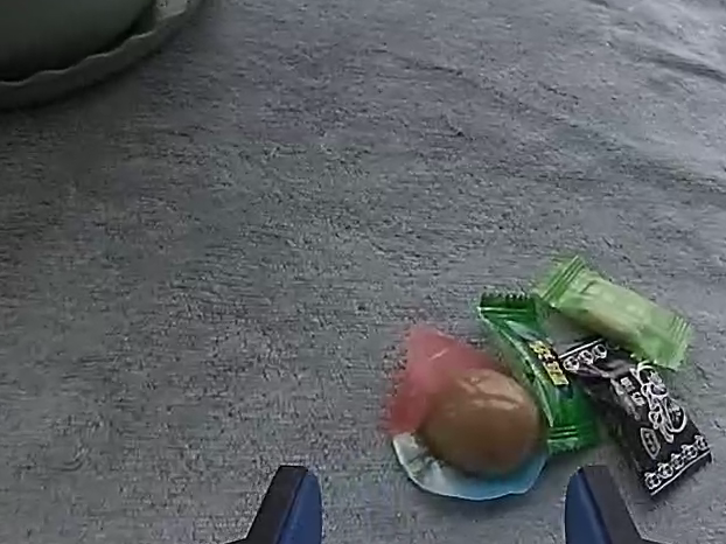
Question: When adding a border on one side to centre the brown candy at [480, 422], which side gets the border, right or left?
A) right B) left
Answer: A) right

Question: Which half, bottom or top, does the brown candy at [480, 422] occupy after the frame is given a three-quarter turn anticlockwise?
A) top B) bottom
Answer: B) bottom

